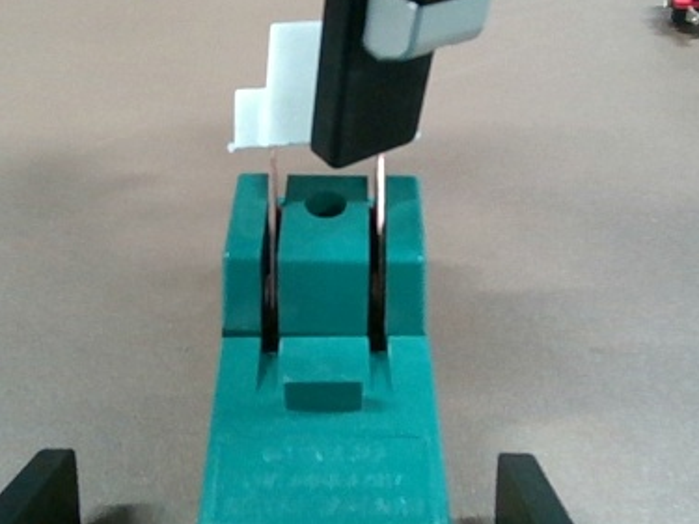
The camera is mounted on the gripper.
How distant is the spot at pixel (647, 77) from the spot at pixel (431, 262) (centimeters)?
~13.7 centimeters
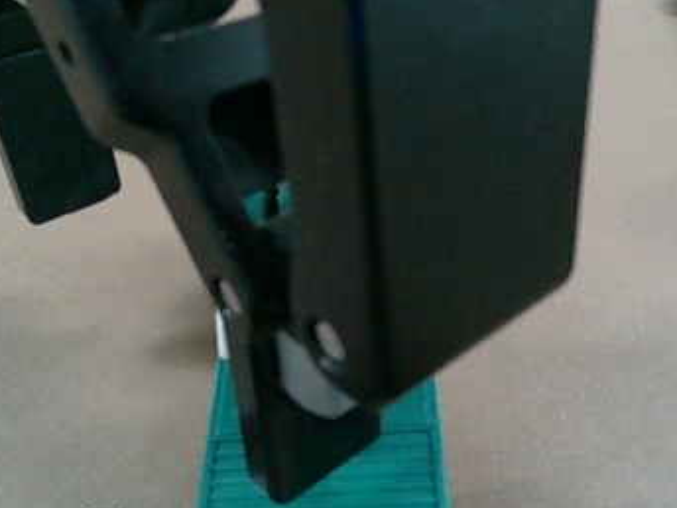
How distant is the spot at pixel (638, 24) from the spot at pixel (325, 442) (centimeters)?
~26.6 centimeters
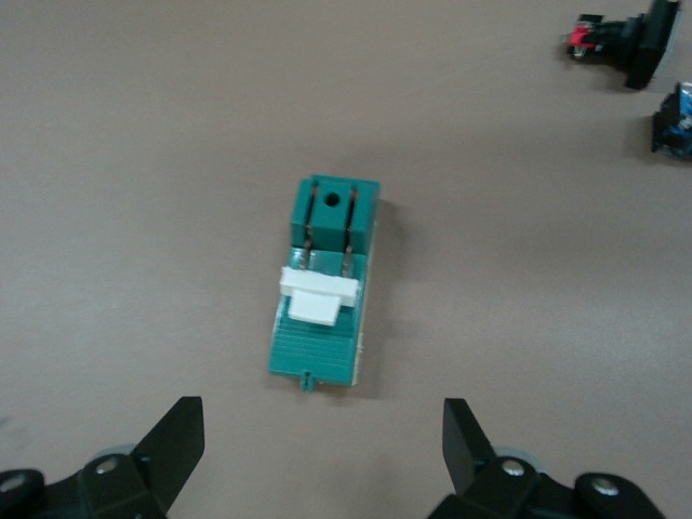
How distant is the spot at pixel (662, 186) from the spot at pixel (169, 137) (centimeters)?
~33.9 centimeters
